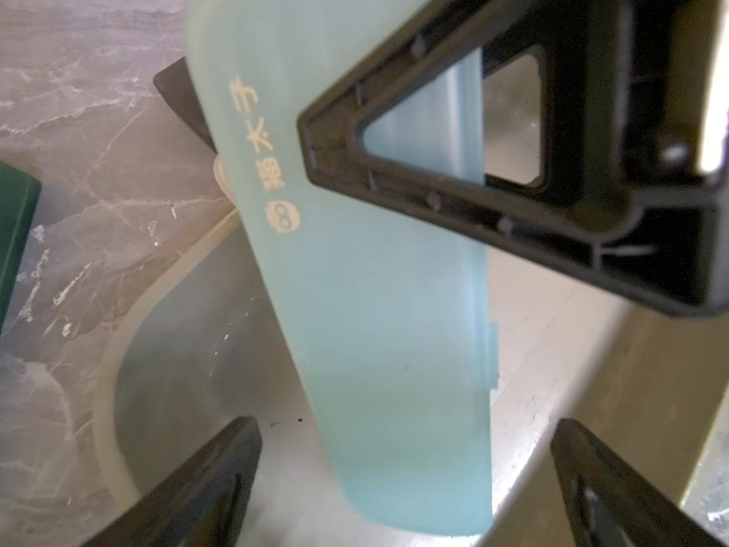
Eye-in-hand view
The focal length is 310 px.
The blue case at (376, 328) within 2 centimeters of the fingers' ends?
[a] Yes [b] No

b

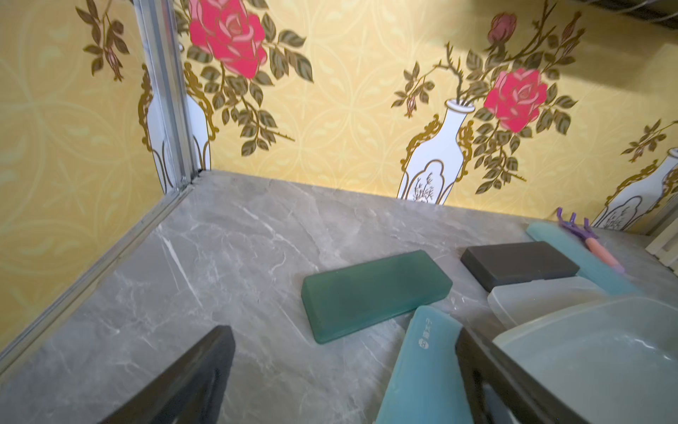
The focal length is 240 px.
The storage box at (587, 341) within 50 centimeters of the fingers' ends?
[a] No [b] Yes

b

